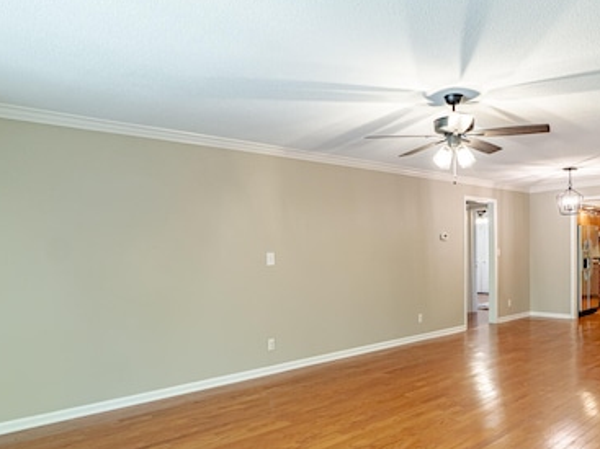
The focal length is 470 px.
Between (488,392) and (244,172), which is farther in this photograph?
(244,172)

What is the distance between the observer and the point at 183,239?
4.71 meters

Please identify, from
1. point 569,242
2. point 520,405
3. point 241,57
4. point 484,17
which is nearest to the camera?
point 484,17

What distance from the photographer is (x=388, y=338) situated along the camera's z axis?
6134 mm

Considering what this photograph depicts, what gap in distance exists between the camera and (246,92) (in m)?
3.50

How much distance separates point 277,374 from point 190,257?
1577 millimetres

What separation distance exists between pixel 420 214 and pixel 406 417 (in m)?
3.52

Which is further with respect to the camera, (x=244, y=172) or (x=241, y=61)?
(x=244, y=172)

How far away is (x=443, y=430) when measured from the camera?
10.8ft

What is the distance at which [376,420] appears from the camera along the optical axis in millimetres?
3611

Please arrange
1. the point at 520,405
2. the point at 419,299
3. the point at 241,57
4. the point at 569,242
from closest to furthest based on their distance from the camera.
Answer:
the point at 241,57, the point at 520,405, the point at 419,299, the point at 569,242

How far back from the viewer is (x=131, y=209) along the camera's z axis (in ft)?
14.7

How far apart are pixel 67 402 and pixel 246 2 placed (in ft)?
11.5

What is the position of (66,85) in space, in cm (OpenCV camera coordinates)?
(-153, -92, 352)

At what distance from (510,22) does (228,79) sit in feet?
5.93

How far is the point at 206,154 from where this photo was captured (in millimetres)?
4891

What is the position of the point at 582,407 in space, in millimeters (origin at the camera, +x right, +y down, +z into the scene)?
(2350, 1524, 3528)

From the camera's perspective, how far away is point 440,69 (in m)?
2.87

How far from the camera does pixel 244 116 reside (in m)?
4.12

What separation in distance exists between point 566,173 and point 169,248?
5.78 meters

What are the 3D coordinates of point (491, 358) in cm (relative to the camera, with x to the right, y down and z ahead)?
(232, 162, 532)

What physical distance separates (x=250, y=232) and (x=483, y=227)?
711 centimetres

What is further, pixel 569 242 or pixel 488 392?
pixel 569 242
